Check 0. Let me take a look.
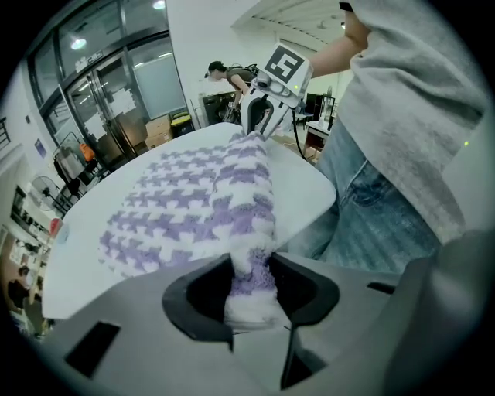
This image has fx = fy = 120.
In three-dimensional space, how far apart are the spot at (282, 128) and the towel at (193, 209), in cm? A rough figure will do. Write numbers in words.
three hundred seventeen centimetres
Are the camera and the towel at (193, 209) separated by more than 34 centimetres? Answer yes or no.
no
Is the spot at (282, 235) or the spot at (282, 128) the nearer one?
the spot at (282, 235)
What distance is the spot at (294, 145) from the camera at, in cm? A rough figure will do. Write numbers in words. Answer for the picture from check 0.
two hundred twenty-six centimetres
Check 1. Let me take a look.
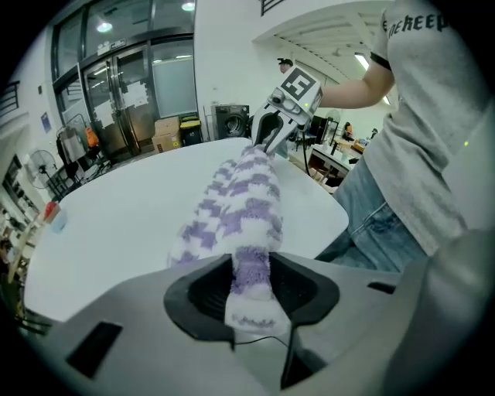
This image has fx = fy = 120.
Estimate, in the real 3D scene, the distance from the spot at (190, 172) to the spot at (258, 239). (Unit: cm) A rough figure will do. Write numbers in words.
twenty-nine centimetres
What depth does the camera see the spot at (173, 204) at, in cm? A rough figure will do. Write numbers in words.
twenty-two centimetres
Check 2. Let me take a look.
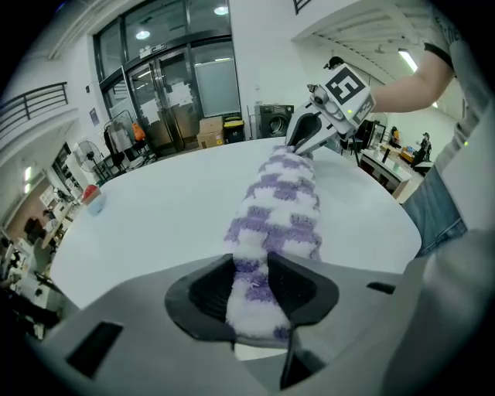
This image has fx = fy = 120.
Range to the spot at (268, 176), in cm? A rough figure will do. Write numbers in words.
fifteen centimetres
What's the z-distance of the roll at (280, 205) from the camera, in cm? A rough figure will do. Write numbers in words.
thirteen centimetres
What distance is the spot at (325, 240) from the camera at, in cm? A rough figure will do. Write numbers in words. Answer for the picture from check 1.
nineteen centimetres
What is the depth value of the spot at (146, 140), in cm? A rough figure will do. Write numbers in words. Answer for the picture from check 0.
one hundred sixty centimetres
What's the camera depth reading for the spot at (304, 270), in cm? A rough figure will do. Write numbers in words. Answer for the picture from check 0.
six centimetres
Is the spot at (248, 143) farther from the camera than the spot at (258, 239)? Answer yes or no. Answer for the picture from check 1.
yes
